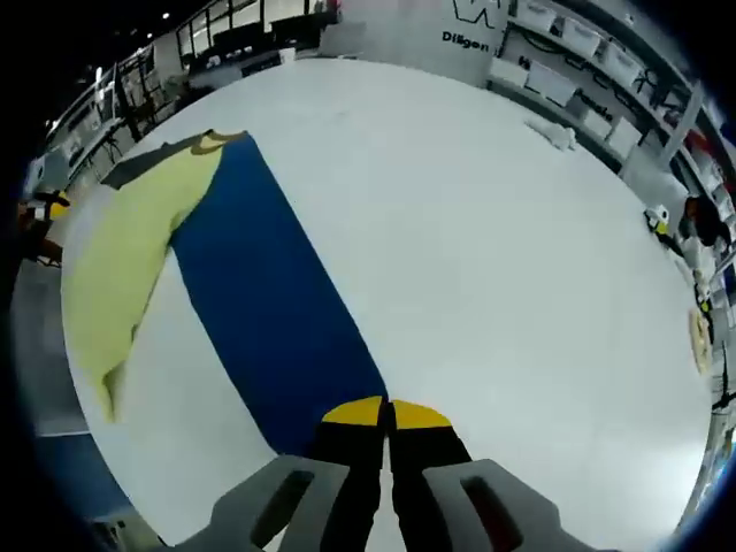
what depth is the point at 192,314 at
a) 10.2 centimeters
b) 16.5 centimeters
b) 16.5 centimeters
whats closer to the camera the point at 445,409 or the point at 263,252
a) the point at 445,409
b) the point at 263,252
a) the point at 445,409
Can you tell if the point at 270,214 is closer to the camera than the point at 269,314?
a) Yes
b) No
b) No
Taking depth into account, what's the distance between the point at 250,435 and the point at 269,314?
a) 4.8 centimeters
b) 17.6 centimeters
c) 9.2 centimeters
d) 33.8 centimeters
c) 9.2 centimeters
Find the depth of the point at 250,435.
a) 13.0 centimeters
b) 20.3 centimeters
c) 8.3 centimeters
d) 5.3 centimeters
a) 13.0 centimeters
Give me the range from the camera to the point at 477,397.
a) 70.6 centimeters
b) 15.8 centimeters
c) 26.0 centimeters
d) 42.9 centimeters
b) 15.8 centimeters
